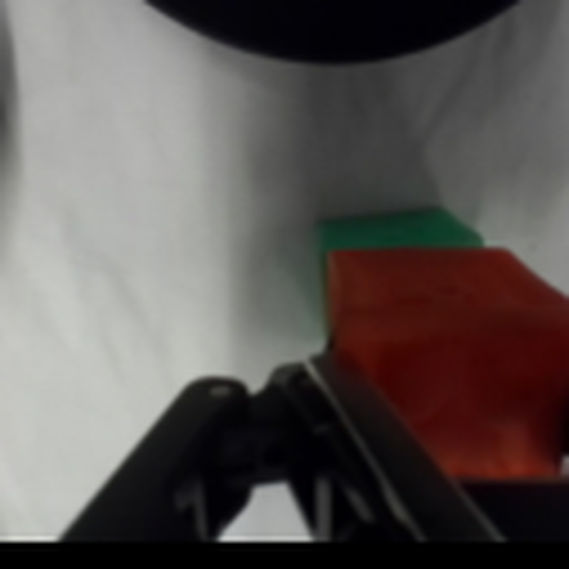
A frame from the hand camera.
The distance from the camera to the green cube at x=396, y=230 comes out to 7.9 in.
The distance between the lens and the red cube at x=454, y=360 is 4.5 in.
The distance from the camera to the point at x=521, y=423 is 4.6 in.
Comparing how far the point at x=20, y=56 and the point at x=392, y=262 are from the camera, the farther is the point at x=20, y=56.
